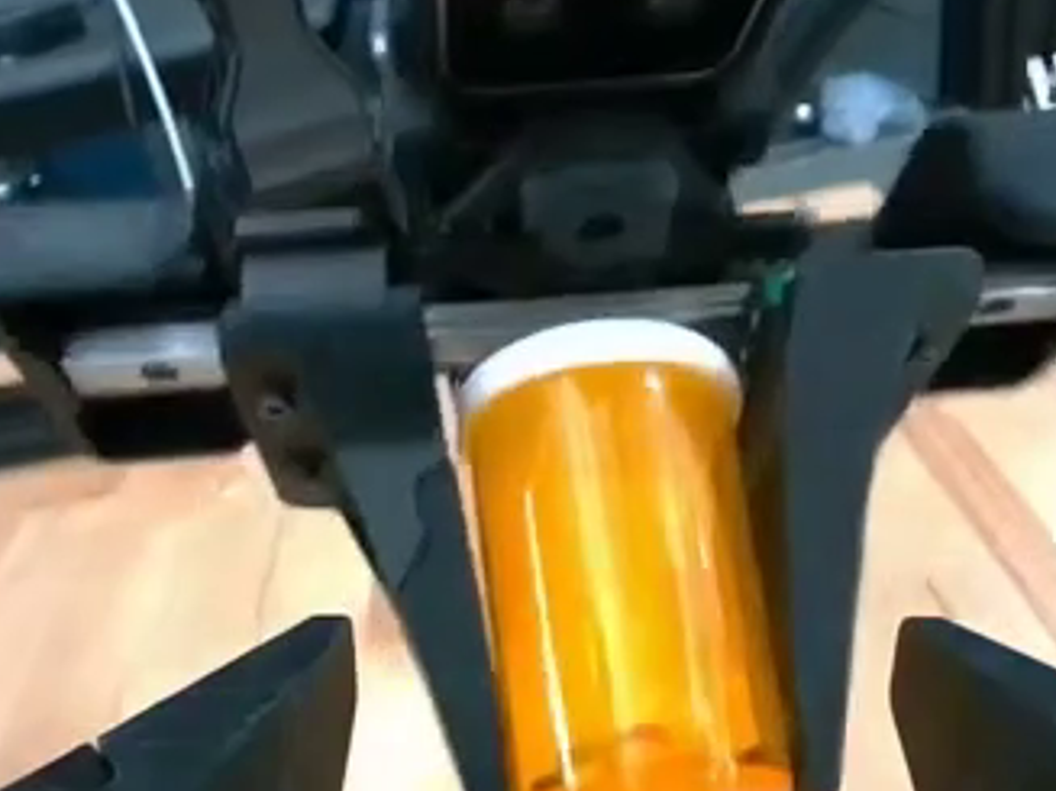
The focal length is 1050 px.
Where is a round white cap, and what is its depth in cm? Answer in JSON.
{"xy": [621, 337], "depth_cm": 16.5}
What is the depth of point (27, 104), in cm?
82.2
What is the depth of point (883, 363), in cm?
16.0
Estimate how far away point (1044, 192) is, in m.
0.161
